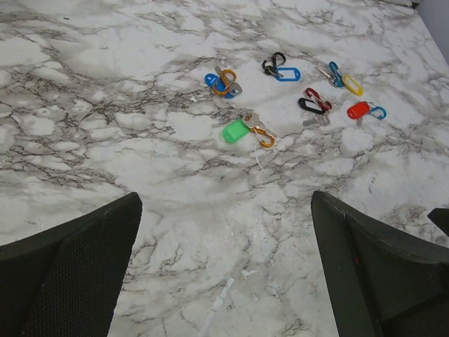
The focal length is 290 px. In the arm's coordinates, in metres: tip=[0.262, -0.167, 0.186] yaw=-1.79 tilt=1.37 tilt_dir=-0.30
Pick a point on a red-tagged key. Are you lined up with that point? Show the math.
Red-tagged key: pixel (360, 109)
Where the gripper would land, going straight down: (171, 255)
Offset right in the image ≈ 0.286 m
Offset up in the image ≈ 0.248 m
Image right, in the arm's axes = (cos(yaw), sin(yaw)) = (cos(-1.79), sin(-1.79)) = (-0.217, -0.976)
Image up, in the arm's axes = (-sin(yaw), cos(yaw)) = (0.976, -0.217)
Move = offset right · image right + offset up · image up = 0.286 · (-0.217, -0.976) + 0.248 · (0.976, -0.217) = (0.180, -0.333) m
Target = tip + move = (0.262, -0.167) + (0.180, -0.333) = (0.442, -0.500) m
Length of the move = √(0.180² + (-0.333)²) = 0.379 m
Lined up (within 0.02 m)? 0.379 ≥ 0.02, so no
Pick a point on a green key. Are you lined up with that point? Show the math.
Green key: pixel (236, 129)
Where the gripper would land, going straight down: (171, 255)
Offset right in the image ≈ 0.067 m
Offset up in the image ≈ 0.161 m
Image right, in the arm's axes = (cos(yaw), sin(yaw)) = (cos(-1.79), sin(-1.79)) = (-0.217, -0.976)
Image up, in the arm's axes = (-sin(yaw), cos(yaw)) = (0.976, -0.217)
Move = offset right · image right + offset up · image up = 0.067 · (-0.217, -0.976) + 0.161 · (0.976, -0.217) = (0.143, -0.100) m
Target = tip + move = (0.262, -0.167) + (0.143, -0.100) = (0.405, -0.267) m
Length of the move = √(0.143² + (-0.100)²) = 0.174 m
Lined up (within 0.02 m)? 0.174 ≥ 0.02, so no
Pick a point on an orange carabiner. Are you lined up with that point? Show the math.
Orange carabiner: pixel (224, 78)
Where the gripper would land, going straight down: (171, 255)
Offset right in the image ≈ 0.046 m
Offset up in the image ≈ 0.236 m
Image right, in the arm's axes = (cos(yaw), sin(yaw)) = (cos(-1.79), sin(-1.79)) = (-0.217, -0.976)
Image up, in the arm's axes = (-sin(yaw), cos(yaw)) = (0.976, -0.217)
Move = offset right · image right + offset up · image up = 0.046 · (-0.217, -0.976) + 0.236 · (0.976, -0.217) = (0.220, -0.096) m
Target = tip + move = (0.262, -0.167) + (0.220, -0.096) = (0.482, -0.263) m
Length of the move = √(0.220² + (-0.096)²) = 0.240 m
Lined up (within 0.02 m)? 0.240 ≥ 0.02, so no
